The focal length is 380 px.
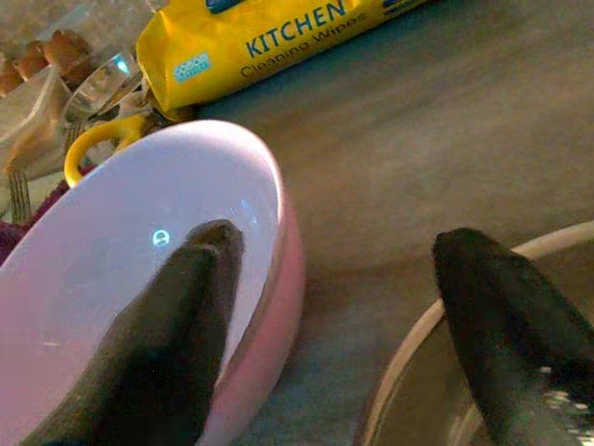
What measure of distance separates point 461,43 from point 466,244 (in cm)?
14.9

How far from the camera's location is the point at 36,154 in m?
0.334

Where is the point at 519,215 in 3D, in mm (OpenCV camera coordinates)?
(78, -1, 131)

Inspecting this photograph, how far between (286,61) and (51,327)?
7.54 inches

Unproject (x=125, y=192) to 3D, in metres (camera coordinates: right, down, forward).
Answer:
(-0.076, -0.011, 0.167)

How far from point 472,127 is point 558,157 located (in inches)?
1.40

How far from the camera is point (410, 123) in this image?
0.178 m

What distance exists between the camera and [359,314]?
0.135m

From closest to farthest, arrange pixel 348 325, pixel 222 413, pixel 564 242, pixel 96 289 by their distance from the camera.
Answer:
pixel 222 413, pixel 564 242, pixel 348 325, pixel 96 289

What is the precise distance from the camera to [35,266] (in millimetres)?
159

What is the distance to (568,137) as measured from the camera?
138mm

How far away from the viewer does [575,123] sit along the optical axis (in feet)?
0.459

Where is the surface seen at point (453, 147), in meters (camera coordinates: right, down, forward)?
(0.067, -0.030, 0.160)

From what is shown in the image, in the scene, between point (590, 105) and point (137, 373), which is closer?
point (137, 373)

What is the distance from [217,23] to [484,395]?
23.6cm

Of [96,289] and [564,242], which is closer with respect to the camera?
[564,242]

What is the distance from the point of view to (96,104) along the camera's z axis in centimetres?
34.8

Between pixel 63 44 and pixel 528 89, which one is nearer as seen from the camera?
pixel 528 89

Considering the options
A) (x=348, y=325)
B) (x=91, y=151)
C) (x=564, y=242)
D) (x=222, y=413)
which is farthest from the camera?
(x=91, y=151)

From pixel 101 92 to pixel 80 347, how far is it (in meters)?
0.282

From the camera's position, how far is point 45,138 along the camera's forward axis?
0.345 metres

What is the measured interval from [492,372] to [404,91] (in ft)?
0.501

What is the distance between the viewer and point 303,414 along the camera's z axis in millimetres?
122
